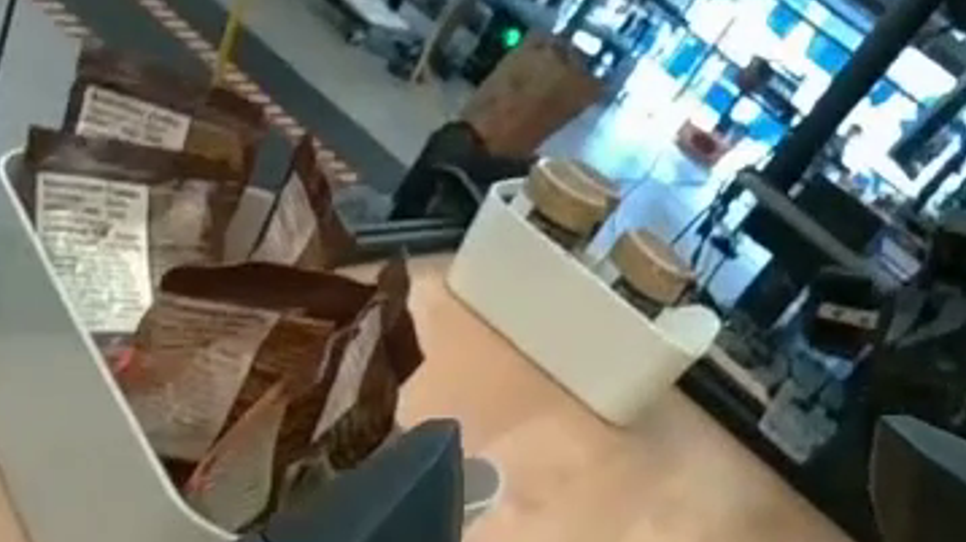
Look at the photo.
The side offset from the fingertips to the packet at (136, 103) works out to 18.8 centimetres to the left.
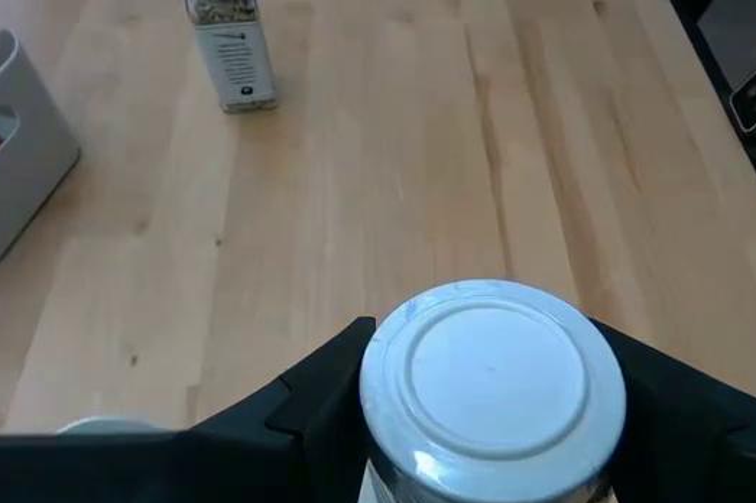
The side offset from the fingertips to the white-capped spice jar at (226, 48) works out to 14.5 centimetres to the left.
